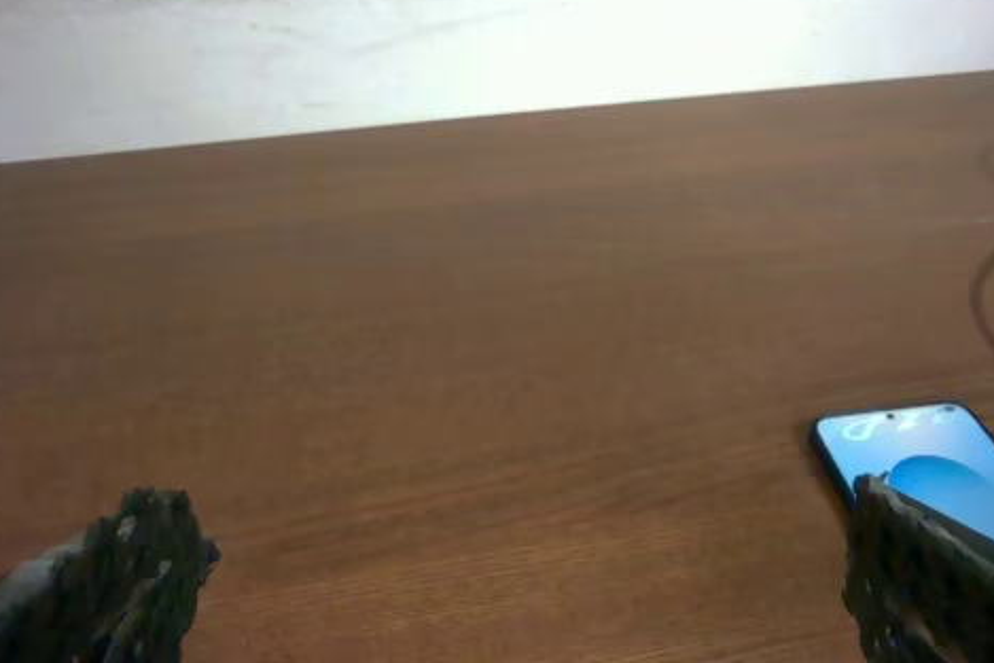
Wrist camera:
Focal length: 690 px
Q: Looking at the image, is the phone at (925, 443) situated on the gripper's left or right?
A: Right.
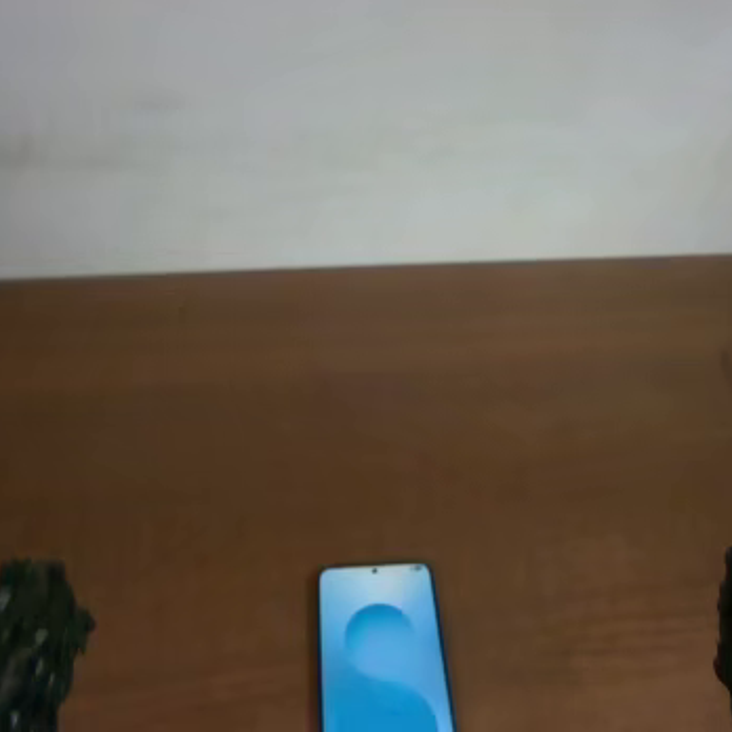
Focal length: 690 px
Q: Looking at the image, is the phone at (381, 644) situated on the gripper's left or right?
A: Left.
